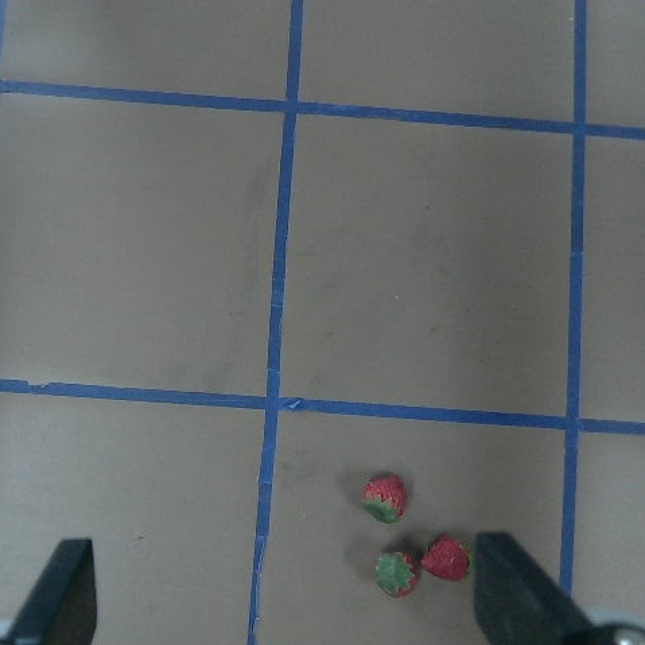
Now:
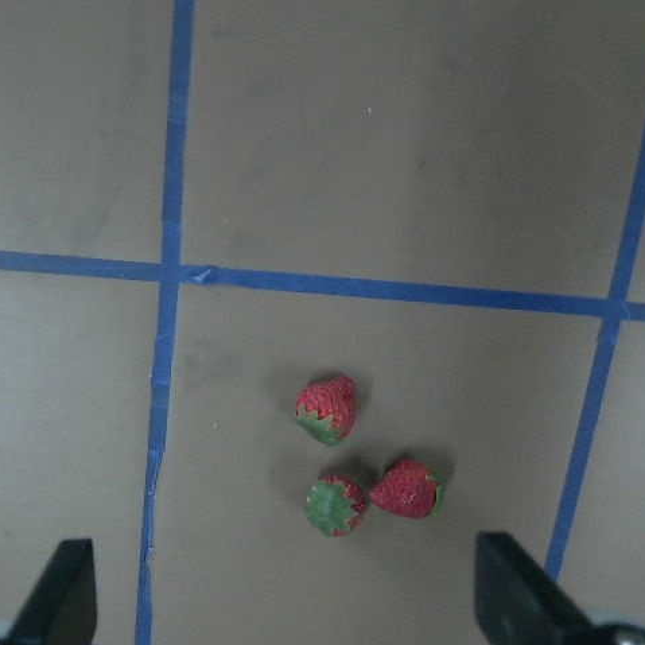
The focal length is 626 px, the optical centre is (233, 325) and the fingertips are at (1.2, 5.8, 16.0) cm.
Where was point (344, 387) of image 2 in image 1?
[396, 481]
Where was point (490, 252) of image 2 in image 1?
[484, 386]
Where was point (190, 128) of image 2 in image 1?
[285, 310]
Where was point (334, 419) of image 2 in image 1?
[392, 500]
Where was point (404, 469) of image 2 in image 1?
[444, 541]
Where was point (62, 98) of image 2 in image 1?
[204, 293]
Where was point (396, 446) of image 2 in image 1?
[435, 528]
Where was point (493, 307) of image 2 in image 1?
[491, 424]
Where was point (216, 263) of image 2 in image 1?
[303, 396]
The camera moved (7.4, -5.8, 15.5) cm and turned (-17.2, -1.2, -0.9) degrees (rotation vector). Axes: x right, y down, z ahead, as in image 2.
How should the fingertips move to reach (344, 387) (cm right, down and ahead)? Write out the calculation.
In image 1: (396, 481)
Lens distortion: small
With the camera's turn undone = (396, 481) rotated by (17.2, 1.2, 0.9) degrees = (404, 293)
Disparity in y = 293 - 387 = -94 px
Pixels from centre = 293 - 325 = -32 px
Depth = (focal length * move down - pixels from centre * move ahead) / disparity = (626 * (-5.8) - (-32) * 15.5) / (-94) = (-3630.8 - (-496)) / (-94) = -3134.8 / (-94) = 33.3 cm
Right of the camera = (x - centre x) * depth / focal length = (344 - 233) * 33.3 / 626 = 5.9 cm
Down from the camera = (y - centre y) * depth / focal length = (387 - 325) * 33.3 / 626 = 3.3 cm
Offset = (right, down, depth) - fingertips = (5.9, 3.3, 33.3) - (1.2, 5.8, 16.0) = (4.7, -2.5, 17.3) cm
Is that point where the fingertips would close? no
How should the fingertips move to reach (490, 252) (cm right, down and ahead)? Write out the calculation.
In image 1: (484, 386)
Lens distortion: small
With the camera's turn undone = (484, 386) rotated by (17.2, 1.2, 0.9) degrees = (504, 200)
Disparity in y = 200 - 252 = -52 px
Pixels from centre = 200 - 325 = -125 px
Depth = (focal length * move down - pixels from centre * move ahead) / disparity = (626 * (-5.8) - (-125) * 15.5) / (-52) = (-3630.8 - (-1937.5)) / (-52) = -1693.3 / (-52) = 32.6 cm
Right of the camera = (x - centre x) * depth / focal length = (490 - 233) * 32.6 / 626 = 13.4 cm
Down from the camera = (y - centre y) * depth / focal length = (252 - 325) * 32.6 / 626 = -3.8 cm
Offset = (right, down, depth) - fingertips = (13.4, -3.8, 32.6) - (1.2, 5.8, 16.0) = (12.2, -9.6, 16.6) cm
Is that point where the fingertips would close? no
